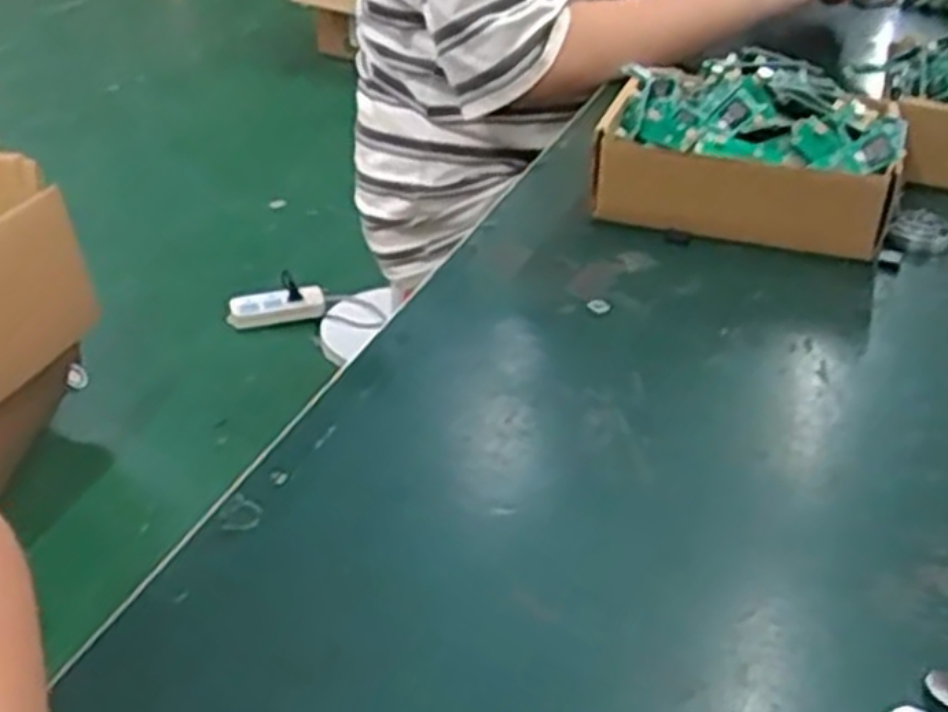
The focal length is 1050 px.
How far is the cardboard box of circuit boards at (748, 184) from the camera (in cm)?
62.9
